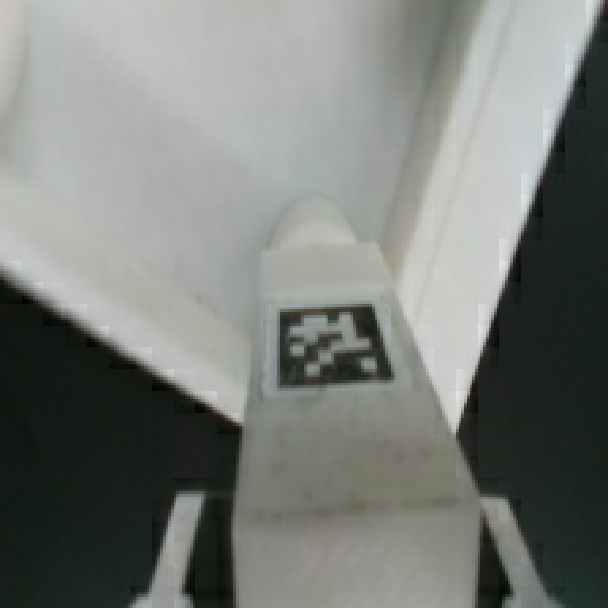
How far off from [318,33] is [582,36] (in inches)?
2.90

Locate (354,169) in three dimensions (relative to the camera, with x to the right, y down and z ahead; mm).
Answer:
(15, -24, 144)

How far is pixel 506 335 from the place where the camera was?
0.156 metres

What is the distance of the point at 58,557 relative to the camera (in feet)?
0.542

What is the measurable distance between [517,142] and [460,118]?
0.056 feet

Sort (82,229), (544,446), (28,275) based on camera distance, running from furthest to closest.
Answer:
(544,446) > (82,229) > (28,275)

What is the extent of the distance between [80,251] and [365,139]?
0.300 ft

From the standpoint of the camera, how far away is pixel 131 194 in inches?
5.62

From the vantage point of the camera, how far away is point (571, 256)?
0.502 feet

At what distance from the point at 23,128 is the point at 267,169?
0.079m

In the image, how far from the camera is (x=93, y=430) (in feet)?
0.516

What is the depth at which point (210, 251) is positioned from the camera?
5.78 inches

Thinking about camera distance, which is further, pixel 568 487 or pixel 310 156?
pixel 568 487

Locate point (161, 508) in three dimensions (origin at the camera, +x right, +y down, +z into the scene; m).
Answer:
(-0.056, 0.045, 0.163)

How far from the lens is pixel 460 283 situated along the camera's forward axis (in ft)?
0.408

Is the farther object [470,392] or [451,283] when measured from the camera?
[470,392]

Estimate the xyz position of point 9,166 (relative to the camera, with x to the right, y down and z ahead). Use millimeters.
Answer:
(-97, -24, 140)

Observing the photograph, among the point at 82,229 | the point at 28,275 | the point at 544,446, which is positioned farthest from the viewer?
the point at 544,446

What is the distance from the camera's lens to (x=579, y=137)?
0.480 ft

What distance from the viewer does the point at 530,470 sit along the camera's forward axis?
16.6 cm

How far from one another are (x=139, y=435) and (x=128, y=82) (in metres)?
0.070

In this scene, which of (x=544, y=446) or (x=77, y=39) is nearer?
(x=77, y=39)

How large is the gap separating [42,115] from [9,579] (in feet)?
0.339
